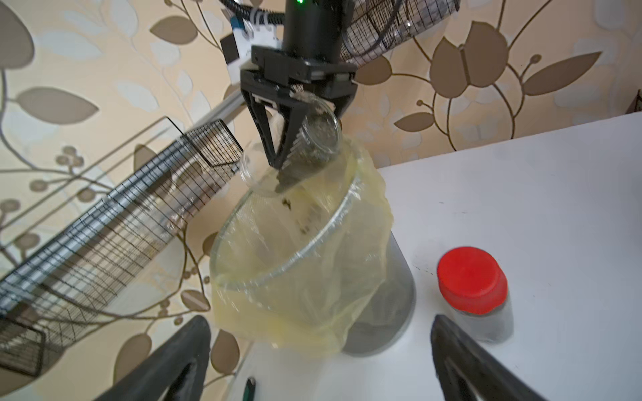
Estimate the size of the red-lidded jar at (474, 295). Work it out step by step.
True size: about 12.5 cm
Endpoints: (467, 246), (482, 340)
Apparent size = sqrt((482 - 467)^2 + (340 - 246)^2) = 95 px
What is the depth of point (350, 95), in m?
0.270
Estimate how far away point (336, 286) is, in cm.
24.4
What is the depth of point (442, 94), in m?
0.575
